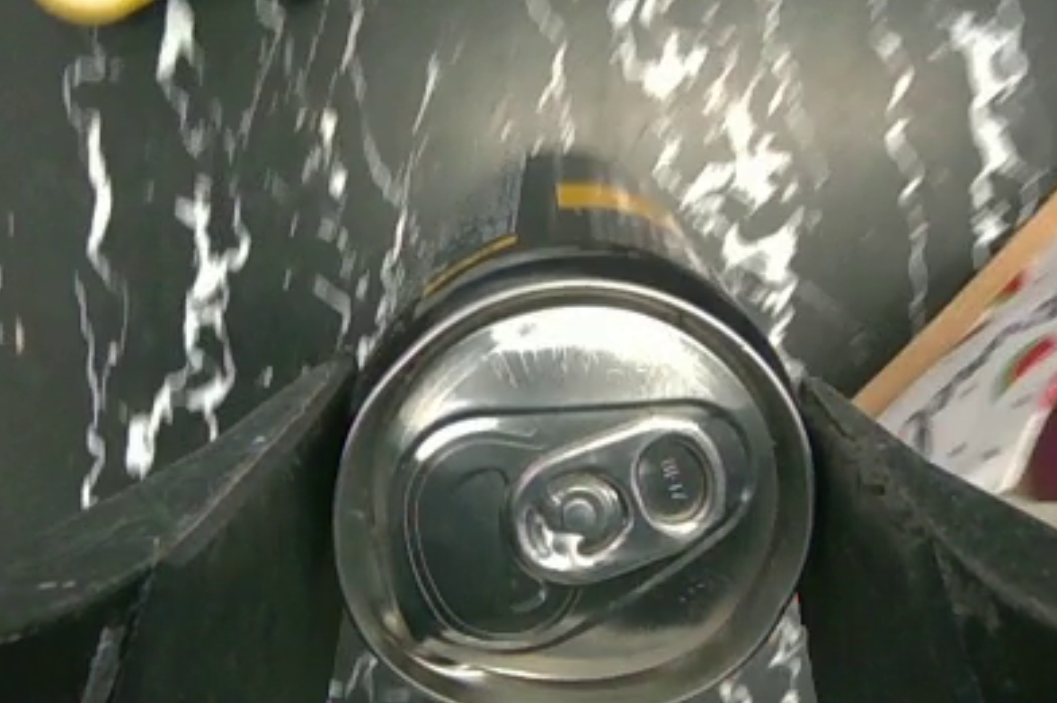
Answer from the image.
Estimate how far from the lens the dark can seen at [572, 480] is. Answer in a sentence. In this image, the depth of the dark can seen at [572, 480] is roughly 11.7 centimetres.
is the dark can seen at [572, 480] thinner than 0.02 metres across No
